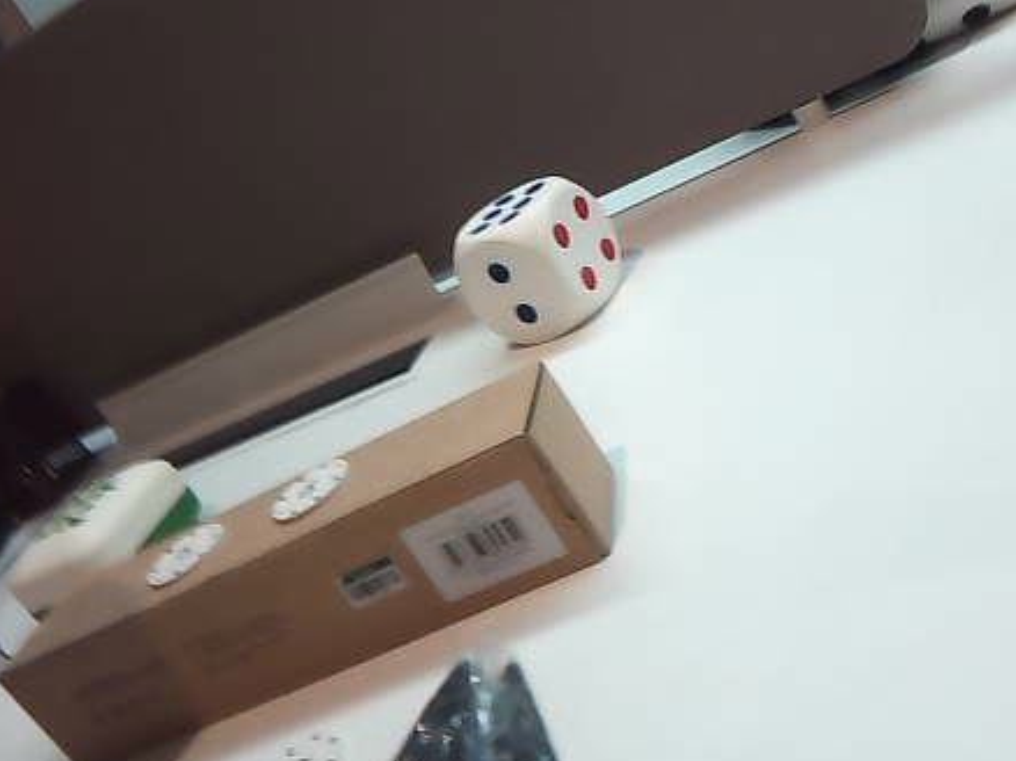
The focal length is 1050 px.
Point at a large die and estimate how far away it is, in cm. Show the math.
Location: (539, 263)
Endpoints: (468, 307), (605, 215)
Apparent size = √((605 - 468)² + (307 - 215)²) = 165 px
Actual size ≈ 10.8 cm
Depth = focal length × actual size / apparent size = 1050 × 10.8 / 165 = 68.7 cm
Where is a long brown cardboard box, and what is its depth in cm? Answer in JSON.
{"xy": [476, 502], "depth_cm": 43.3}
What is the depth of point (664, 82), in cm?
76.0
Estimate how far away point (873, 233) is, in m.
0.568
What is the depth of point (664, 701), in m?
0.351
